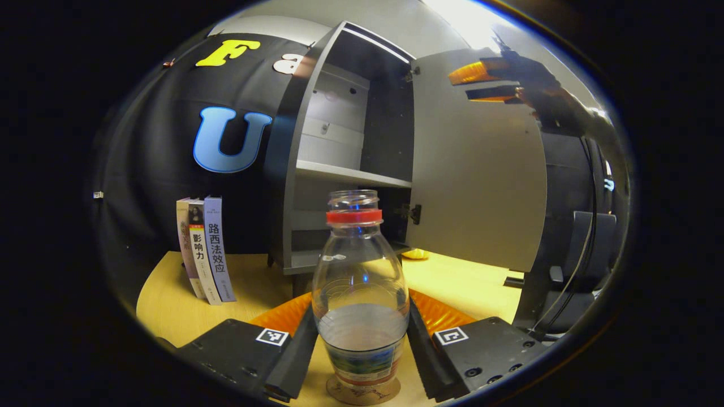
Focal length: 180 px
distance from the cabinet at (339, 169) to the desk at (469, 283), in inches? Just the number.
23.7
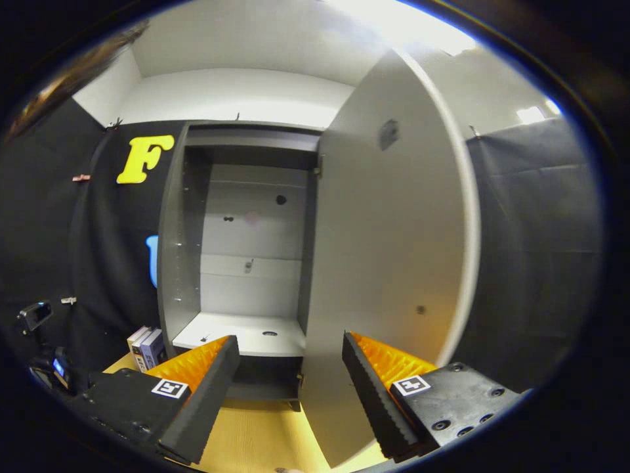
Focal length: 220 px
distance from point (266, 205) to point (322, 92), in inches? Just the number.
47.8
